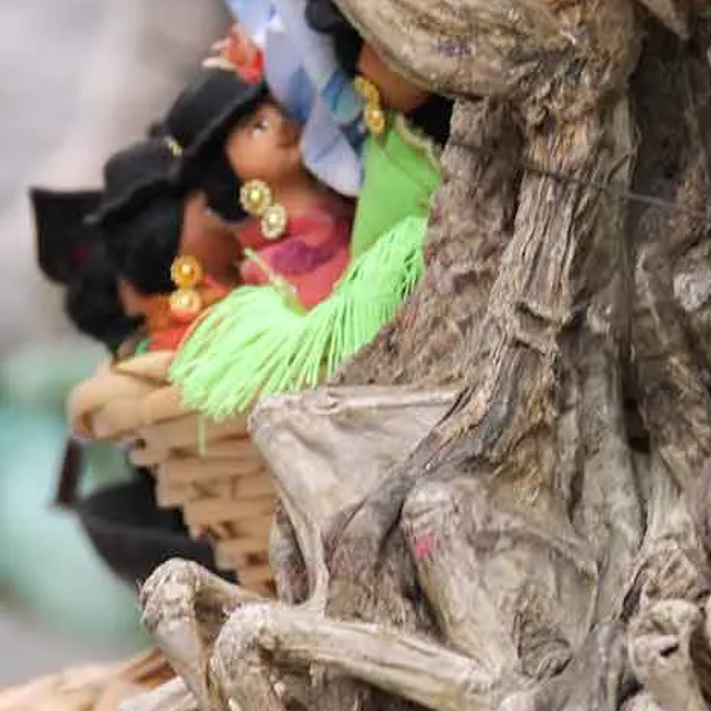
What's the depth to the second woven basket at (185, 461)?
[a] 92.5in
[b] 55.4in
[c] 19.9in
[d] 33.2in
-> [b] 55.4in
